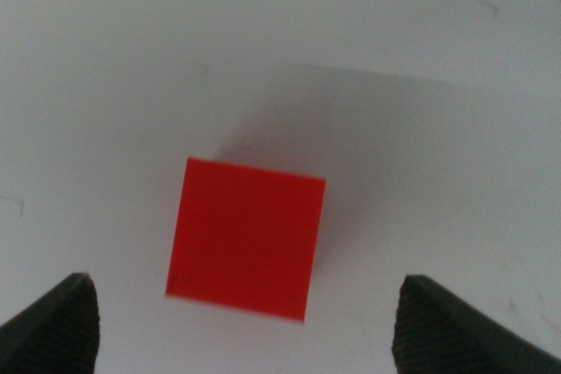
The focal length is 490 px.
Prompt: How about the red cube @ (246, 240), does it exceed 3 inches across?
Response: nope

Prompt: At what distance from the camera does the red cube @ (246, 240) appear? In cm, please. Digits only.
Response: 16.9

